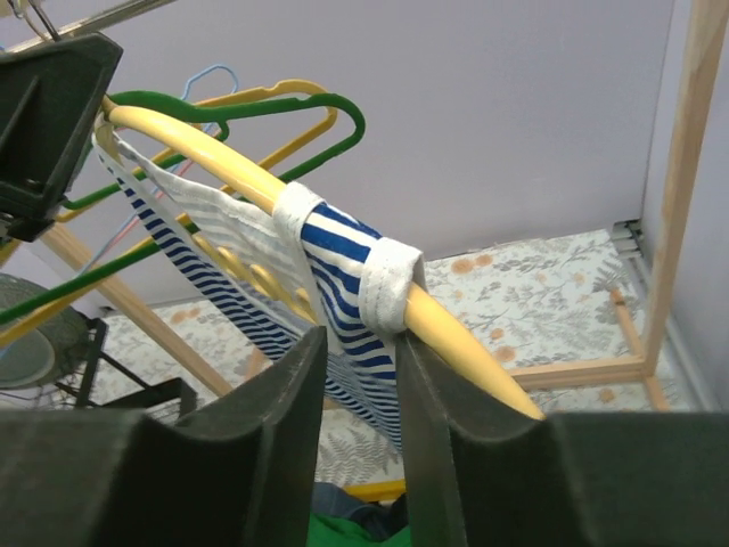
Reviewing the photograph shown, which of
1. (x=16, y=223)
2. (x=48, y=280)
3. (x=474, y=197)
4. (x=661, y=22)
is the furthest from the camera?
(x=48, y=280)

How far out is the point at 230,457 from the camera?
0.046 meters

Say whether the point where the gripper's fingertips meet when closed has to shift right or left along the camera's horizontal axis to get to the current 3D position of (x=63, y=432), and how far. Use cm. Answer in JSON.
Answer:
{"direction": "left", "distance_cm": 2.1}

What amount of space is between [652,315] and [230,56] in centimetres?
63.9

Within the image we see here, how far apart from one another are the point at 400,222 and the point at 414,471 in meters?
0.749

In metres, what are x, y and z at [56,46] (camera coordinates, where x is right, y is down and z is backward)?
(-0.132, -0.099, -0.189)

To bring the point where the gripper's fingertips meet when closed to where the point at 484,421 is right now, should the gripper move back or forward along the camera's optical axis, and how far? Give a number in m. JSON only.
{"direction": "back", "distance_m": 0.076}

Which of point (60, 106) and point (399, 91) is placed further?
point (399, 91)

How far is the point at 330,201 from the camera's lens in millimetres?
807

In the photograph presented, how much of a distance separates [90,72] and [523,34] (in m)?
0.557

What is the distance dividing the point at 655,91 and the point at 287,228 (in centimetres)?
69.0

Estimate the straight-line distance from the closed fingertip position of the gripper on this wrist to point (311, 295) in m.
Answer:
0.022

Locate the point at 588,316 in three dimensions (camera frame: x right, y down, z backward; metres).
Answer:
(0.335, 0.056, -0.667)

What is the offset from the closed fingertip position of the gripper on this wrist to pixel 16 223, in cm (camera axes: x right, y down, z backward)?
(-14.1, -4.2, -3.2)

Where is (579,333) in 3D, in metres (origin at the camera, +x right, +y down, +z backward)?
(0.314, 0.080, -0.653)

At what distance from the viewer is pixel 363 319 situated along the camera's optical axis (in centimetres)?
12.9

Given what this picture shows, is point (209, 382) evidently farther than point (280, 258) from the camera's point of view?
Yes

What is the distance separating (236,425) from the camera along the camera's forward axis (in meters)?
0.069

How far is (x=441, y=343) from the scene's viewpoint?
0.119 m

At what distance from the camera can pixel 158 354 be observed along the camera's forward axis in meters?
0.905

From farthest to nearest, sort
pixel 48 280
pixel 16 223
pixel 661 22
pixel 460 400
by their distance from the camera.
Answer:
pixel 48 280, pixel 661 22, pixel 16 223, pixel 460 400

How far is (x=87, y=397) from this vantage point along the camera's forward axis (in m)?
0.529

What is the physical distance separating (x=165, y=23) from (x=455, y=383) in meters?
0.705

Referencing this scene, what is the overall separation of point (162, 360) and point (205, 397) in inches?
6.59

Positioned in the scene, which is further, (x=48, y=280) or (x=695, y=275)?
(x=48, y=280)

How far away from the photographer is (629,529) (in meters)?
0.029

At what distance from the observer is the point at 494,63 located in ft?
2.008
